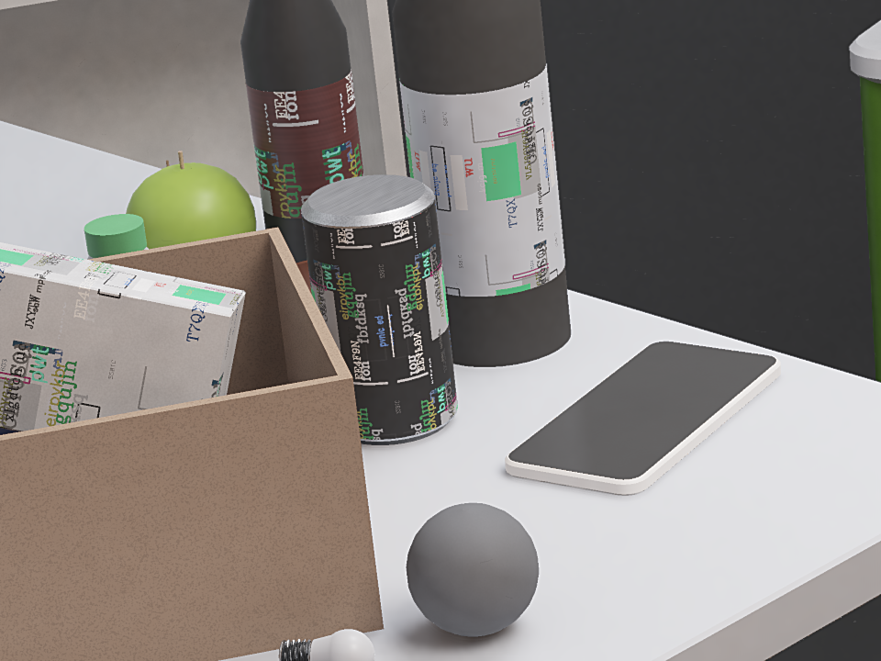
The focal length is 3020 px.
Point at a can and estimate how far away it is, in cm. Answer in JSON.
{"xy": [384, 301], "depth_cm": 147.0}
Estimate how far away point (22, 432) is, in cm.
125.9
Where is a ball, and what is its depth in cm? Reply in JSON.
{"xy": [472, 569], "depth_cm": 127.5}
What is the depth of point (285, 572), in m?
1.303
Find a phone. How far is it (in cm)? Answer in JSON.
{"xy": [642, 418], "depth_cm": 148.2}
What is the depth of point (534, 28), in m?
1.534
